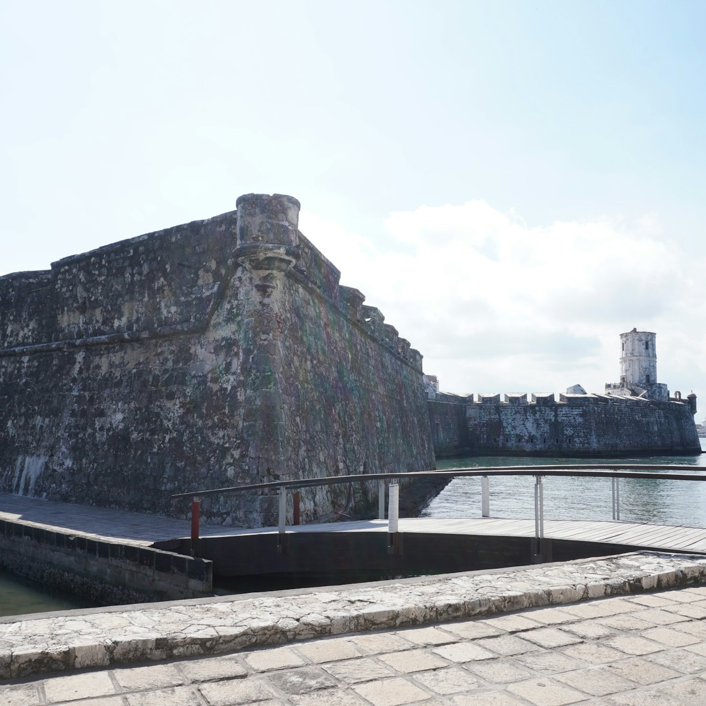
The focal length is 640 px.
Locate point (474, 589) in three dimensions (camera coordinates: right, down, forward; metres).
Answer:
(0.72, 1.40, 3.80)

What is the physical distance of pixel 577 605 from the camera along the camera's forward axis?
3.79m

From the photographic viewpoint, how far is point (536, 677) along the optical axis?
8.64ft

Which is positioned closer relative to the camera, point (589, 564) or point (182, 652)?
point (182, 652)

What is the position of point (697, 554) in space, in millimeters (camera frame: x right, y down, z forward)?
(2663, 1558, 4977)

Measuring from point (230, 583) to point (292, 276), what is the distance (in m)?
5.37

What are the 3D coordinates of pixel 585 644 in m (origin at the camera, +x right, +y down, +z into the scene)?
(1.10, 1.38, 3.06)

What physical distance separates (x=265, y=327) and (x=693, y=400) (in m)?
47.8

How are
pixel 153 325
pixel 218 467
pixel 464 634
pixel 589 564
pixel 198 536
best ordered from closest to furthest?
pixel 464 634, pixel 589 564, pixel 198 536, pixel 218 467, pixel 153 325

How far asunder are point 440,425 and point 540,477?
32365mm

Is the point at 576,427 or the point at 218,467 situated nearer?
the point at 218,467

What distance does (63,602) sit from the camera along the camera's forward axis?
8117 mm

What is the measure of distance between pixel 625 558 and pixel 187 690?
11.9 feet

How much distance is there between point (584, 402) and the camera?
136ft

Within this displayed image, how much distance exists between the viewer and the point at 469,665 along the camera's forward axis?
2.77 meters

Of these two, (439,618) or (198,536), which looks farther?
(198,536)

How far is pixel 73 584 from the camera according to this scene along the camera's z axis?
8.14 metres

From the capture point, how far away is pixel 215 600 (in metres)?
3.54

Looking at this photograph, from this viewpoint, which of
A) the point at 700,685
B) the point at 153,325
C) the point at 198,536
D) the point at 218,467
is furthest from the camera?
the point at 153,325

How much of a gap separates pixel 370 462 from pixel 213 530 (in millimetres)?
5682

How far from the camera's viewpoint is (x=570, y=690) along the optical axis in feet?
8.23

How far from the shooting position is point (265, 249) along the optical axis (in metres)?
9.72

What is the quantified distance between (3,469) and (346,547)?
10131mm
